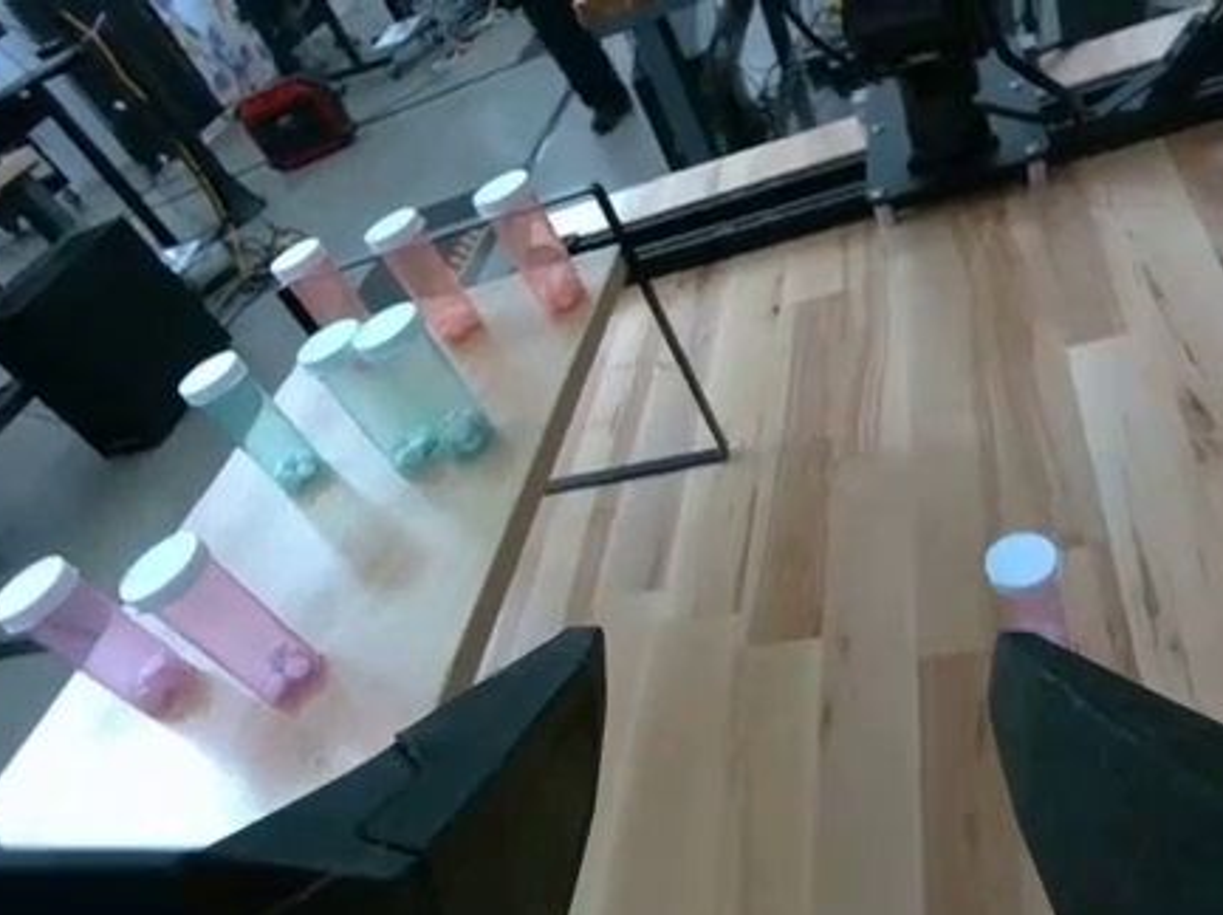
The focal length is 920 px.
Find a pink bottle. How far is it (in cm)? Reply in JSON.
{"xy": [176, 588], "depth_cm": 27.7}
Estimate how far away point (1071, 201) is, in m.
0.605
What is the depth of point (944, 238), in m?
0.633
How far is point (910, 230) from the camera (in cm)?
65.7
